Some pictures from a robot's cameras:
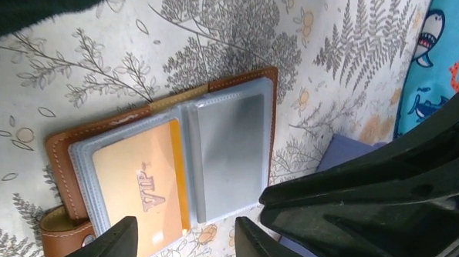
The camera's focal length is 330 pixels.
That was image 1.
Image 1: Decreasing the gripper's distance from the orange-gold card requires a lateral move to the left.
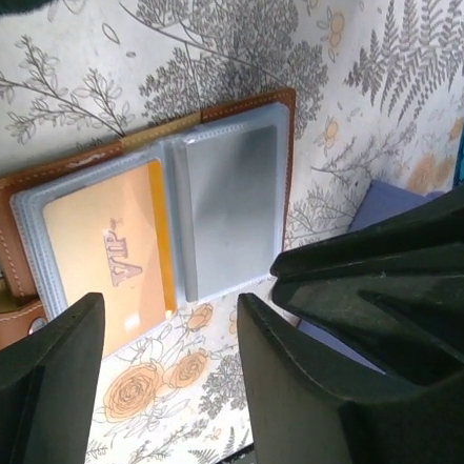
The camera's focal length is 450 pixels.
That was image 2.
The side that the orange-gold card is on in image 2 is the left.
